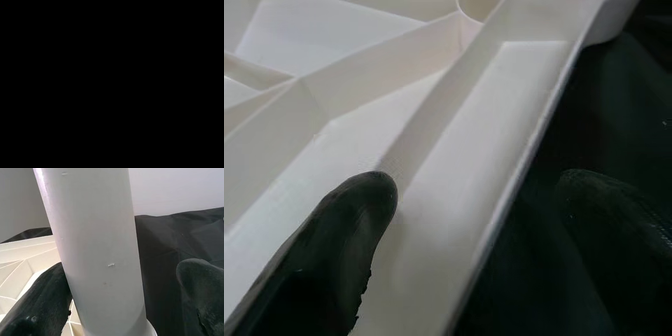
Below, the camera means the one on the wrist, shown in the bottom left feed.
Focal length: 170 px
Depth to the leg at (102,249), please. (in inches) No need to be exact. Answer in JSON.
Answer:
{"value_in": 3}
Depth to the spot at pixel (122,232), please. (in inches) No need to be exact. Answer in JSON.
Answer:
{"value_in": 3}
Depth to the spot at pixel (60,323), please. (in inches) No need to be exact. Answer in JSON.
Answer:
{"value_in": 3}
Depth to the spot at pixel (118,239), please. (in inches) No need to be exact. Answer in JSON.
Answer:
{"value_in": 3}
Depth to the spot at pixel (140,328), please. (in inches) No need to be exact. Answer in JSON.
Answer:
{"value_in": 4}
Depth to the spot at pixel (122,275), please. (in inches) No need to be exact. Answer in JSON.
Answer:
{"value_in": 3}
